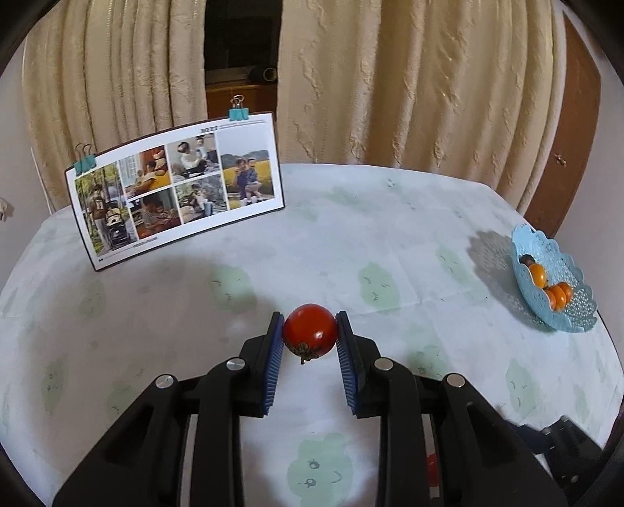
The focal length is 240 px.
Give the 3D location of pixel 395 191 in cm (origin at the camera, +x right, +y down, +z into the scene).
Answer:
(16.2, -12.4, 42.0)

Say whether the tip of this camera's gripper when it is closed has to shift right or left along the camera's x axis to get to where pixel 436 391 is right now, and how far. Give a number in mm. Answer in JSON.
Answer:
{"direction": "right", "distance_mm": 46}

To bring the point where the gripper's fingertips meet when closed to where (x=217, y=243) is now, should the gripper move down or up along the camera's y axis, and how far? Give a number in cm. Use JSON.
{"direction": "up", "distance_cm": 5.1}

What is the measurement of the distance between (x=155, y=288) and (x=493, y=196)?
0.747 m

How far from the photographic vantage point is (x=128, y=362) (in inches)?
6.23

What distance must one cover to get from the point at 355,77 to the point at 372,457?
0.659 meters

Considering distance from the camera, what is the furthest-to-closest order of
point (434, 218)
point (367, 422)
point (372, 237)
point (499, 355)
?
point (434, 218), point (372, 237), point (499, 355), point (367, 422)

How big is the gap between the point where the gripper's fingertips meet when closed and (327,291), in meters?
0.114

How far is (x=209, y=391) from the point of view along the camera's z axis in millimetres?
64

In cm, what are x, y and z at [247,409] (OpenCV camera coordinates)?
(-2.1, 5.1, 6.7)

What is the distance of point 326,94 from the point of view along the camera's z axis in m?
0.513

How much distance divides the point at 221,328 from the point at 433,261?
263 millimetres

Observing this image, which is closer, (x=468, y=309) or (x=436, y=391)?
(x=436, y=391)

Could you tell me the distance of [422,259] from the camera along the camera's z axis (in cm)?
28.7

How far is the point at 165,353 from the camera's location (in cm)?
17.4

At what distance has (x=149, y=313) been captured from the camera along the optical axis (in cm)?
20.2

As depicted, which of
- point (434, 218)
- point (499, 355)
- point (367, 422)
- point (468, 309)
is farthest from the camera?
point (434, 218)

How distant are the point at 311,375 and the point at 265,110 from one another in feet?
2.163

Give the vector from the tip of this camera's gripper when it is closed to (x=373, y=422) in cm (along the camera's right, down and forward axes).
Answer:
(4.9, 9.2, 1.7)

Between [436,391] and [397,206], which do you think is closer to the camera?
[436,391]

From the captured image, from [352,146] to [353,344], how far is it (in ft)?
1.892

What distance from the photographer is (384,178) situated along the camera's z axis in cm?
44.0

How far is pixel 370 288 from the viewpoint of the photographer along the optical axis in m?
0.248

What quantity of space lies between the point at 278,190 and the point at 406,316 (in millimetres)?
239

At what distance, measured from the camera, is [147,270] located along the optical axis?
9.57 inches

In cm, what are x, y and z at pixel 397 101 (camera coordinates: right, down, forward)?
(23.7, -41.7, 51.2)

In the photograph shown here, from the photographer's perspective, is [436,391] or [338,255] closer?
[436,391]
